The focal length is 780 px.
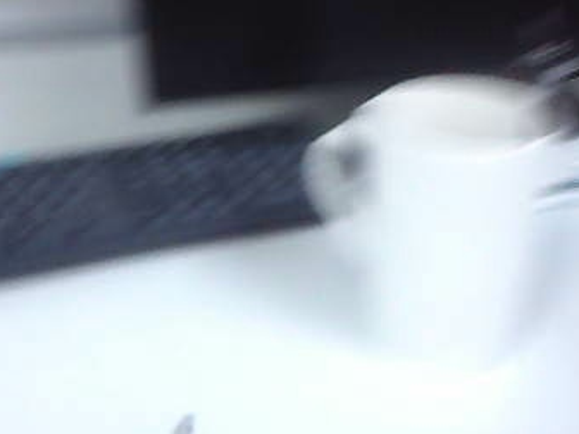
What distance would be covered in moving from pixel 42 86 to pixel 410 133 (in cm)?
34.1

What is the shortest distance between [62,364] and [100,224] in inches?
3.66

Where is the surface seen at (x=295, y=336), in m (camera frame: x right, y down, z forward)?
(0.003, 0.060, 0.397)

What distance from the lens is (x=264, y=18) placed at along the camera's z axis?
45.8 cm

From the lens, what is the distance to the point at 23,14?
57.9 cm

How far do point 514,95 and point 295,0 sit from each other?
152 mm

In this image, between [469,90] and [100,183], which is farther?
[100,183]

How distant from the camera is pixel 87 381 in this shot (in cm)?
36.4

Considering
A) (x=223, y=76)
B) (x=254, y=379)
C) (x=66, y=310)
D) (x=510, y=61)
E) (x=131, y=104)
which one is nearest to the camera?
(x=254, y=379)

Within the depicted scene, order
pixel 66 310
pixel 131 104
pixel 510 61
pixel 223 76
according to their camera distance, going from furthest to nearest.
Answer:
1. pixel 131 104
2. pixel 510 61
3. pixel 223 76
4. pixel 66 310

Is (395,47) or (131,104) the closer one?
(395,47)

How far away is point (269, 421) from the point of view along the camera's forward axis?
13.65 inches

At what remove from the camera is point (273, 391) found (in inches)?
14.26

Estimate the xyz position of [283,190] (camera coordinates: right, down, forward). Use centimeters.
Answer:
(-0.4, -1.6, 47.9)

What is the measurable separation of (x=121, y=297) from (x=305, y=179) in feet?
0.455

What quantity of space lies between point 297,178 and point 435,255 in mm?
166

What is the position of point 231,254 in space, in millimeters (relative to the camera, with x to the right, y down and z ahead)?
(-34, 22, 463)

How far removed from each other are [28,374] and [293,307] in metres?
0.137

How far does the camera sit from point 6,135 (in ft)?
2.011

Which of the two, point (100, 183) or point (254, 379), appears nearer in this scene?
point (254, 379)

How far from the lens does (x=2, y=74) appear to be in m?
0.590

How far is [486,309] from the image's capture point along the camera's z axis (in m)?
0.356

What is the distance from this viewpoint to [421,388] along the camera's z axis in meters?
0.368
